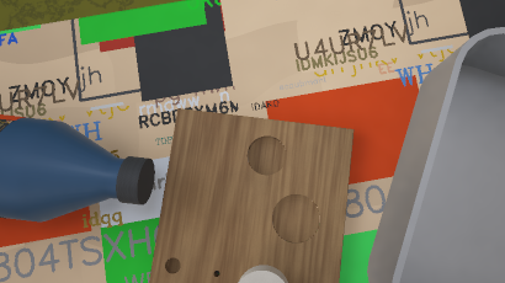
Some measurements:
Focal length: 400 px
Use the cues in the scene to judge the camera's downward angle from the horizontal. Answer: 81 deg
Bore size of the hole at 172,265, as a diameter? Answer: 11 mm
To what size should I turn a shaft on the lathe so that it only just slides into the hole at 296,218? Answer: 34 mm
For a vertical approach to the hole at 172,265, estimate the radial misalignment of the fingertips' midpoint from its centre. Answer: 80 mm
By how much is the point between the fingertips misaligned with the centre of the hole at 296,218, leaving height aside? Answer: 27 mm
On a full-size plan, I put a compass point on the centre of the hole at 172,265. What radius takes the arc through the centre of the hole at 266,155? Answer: 99 mm
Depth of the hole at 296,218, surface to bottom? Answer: 4 mm
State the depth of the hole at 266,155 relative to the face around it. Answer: 7 mm
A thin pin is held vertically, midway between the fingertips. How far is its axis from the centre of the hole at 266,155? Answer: 72 mm
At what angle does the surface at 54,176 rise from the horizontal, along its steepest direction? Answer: 27 deg
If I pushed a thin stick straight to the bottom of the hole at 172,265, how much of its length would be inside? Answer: 6 mm
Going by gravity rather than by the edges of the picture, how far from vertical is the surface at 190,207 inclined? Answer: 90 deg
